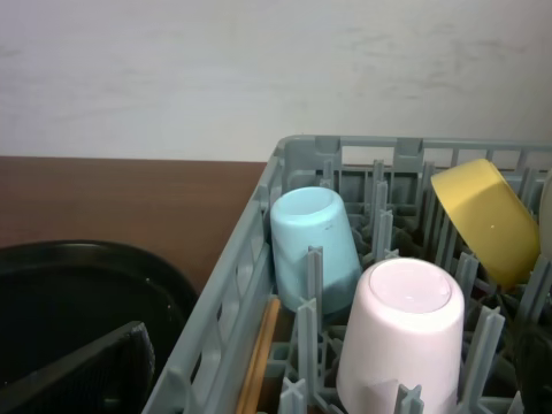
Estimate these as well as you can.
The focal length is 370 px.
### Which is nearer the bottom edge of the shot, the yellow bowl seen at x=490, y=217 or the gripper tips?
the gripper tips

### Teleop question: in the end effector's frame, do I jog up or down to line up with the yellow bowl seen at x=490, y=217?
down

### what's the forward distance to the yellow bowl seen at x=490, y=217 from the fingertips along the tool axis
177 millimeters

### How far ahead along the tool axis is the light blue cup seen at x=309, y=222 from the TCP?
167 millimeters

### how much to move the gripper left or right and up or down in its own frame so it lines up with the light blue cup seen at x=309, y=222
left by 14 millimeters / down by 50 millimeters

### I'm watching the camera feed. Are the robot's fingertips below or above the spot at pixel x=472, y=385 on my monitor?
above

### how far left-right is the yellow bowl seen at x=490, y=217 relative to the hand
right by 120 millimeters

